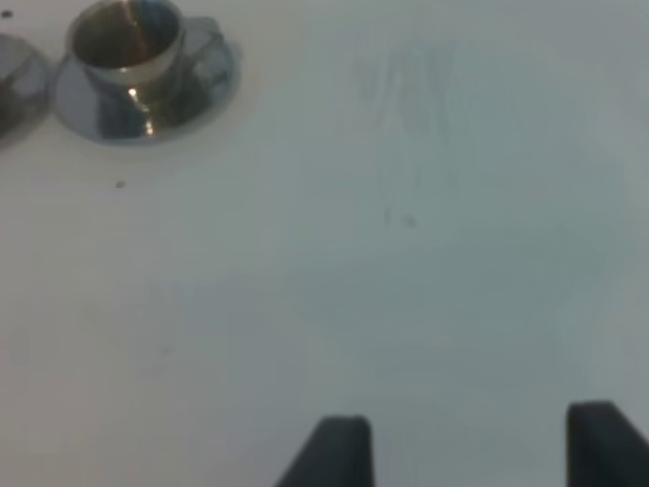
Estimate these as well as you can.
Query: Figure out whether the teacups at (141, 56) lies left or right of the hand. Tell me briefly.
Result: Left, no doubt.
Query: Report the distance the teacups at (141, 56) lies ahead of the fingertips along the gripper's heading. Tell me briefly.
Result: Something like 38.6 cm.
